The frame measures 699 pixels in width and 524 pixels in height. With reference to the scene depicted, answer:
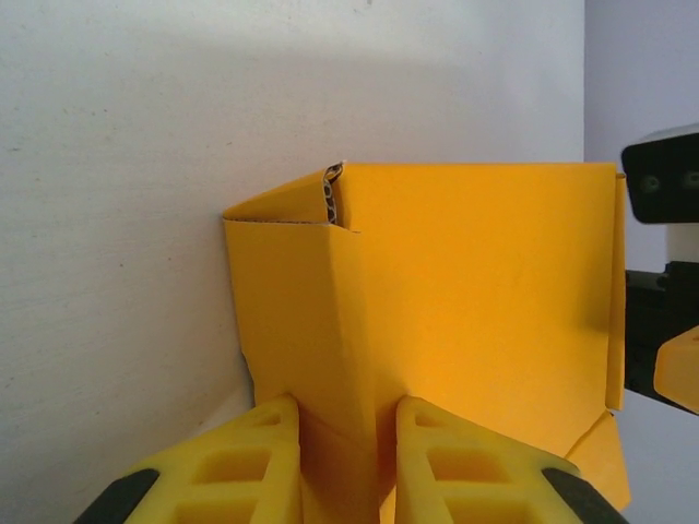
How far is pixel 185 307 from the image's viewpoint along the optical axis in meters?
0.090

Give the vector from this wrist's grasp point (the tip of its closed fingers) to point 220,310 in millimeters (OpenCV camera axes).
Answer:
(-30, -24, 4)

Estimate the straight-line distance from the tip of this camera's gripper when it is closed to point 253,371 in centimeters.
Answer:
2.6

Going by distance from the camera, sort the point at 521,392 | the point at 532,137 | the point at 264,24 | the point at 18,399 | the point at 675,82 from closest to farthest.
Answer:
the point at 18,399 → the point at 264,24 → the point at 521,392 → the point at 532,137 → the point at 675,82

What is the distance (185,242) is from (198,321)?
17 millimetres

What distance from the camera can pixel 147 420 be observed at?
0.084 metres

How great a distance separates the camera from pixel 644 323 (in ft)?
0.627

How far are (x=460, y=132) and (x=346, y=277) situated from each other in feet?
0.519

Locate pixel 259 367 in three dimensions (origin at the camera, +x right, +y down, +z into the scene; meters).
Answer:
(-0.019, 0.024, 0.097)

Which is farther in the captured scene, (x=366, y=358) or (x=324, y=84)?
(x=324, y=84)

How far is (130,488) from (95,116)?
2.38 inches

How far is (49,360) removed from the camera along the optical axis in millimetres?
70

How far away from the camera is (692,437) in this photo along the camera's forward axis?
0.540 m

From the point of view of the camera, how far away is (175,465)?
0.064 m

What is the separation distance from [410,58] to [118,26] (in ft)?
0.380

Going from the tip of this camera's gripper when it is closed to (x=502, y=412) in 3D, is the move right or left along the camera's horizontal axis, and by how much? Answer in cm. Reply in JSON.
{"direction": "right", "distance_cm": 4.4}

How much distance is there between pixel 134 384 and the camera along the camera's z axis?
8.1 centimetres

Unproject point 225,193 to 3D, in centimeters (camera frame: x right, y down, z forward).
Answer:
(-2.7, -1.5, 9.7)

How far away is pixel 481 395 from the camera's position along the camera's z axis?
11.4cm

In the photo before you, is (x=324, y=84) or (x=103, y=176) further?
(x=324, y=84)

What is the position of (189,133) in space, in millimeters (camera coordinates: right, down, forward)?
(-33, -27, 89)

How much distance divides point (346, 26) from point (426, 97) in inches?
2.20

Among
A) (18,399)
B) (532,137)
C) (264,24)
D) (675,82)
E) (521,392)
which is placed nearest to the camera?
(18,399)

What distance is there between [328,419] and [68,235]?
5.7 cm

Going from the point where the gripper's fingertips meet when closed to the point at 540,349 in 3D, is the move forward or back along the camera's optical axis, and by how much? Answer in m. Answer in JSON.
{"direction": "forward", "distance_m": 0.043}

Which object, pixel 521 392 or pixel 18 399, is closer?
pixel 18 399

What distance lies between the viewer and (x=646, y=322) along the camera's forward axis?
0.191 m
